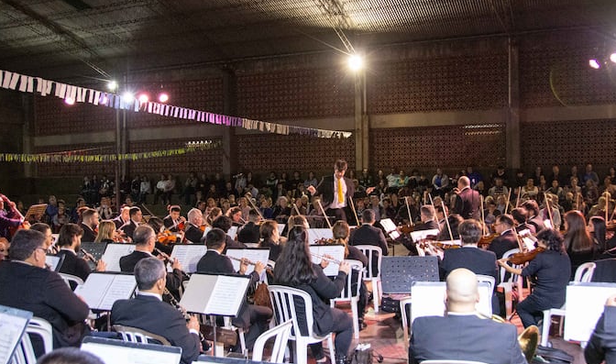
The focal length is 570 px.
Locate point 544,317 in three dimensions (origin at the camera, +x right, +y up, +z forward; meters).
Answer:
(2.22, -1.28, 5.37)

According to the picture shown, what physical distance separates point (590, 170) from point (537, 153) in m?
1.72

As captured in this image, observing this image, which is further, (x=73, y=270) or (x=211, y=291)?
(x=73, y=270)

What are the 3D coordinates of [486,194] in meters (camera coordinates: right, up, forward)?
(4.76, -0.34, 15.16)

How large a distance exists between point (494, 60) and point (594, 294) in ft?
44.7

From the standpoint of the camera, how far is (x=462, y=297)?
2814 millimetres

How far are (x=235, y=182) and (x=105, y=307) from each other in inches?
583

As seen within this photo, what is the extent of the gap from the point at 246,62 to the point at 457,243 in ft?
44.8

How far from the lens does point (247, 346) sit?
535cm

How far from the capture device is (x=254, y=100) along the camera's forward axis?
63.2ft

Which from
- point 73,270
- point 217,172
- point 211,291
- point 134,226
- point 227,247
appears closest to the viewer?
point 211,291

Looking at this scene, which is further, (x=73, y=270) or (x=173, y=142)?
(x=173, y=142)

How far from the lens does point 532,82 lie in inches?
628

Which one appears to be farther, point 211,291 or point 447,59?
point 447,59

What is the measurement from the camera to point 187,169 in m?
20.5

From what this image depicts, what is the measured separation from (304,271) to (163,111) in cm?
903

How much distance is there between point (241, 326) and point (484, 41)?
1358 cm

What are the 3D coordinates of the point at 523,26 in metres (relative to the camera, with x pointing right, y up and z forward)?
(5.86, 4.24, 15.38)

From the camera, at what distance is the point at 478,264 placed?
525 cm

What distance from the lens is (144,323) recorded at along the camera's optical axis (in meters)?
3.42

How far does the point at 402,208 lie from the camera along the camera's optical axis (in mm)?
13461

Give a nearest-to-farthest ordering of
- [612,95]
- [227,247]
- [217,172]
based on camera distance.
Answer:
[227,247]
[612,95]
[217,172]

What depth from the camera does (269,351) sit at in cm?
569
